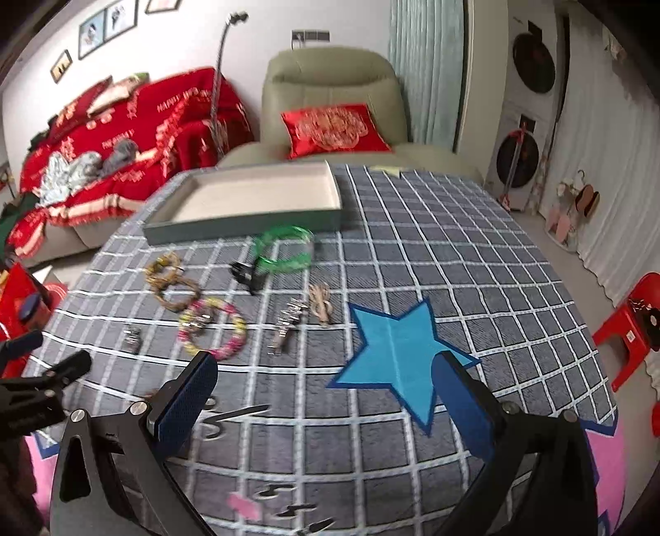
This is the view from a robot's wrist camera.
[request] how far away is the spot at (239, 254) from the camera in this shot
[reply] 29.7 centimeters
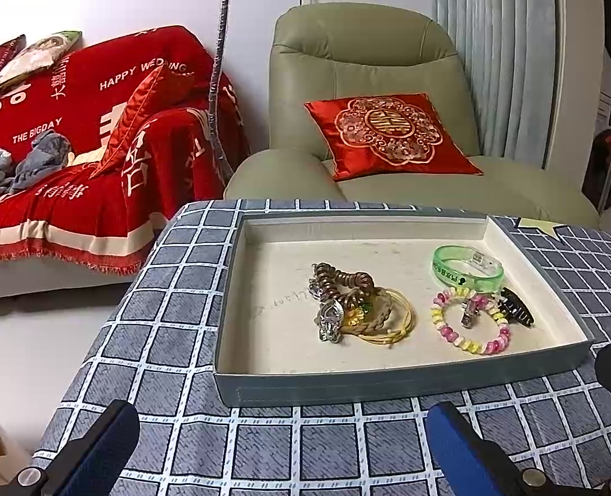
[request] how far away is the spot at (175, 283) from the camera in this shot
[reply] 30.7 centimeters
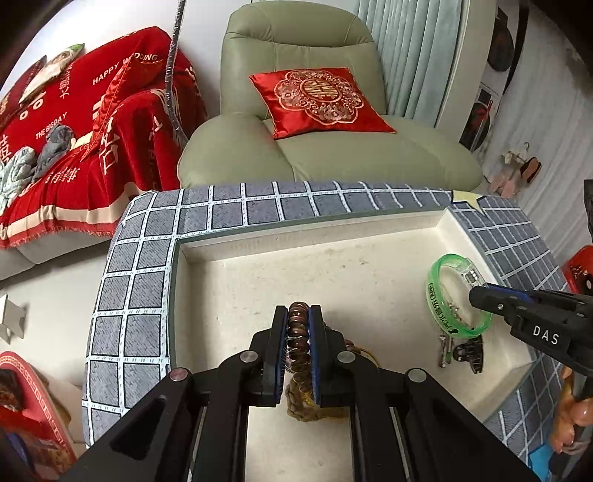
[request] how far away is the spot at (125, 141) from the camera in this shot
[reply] 43.2 centimeters
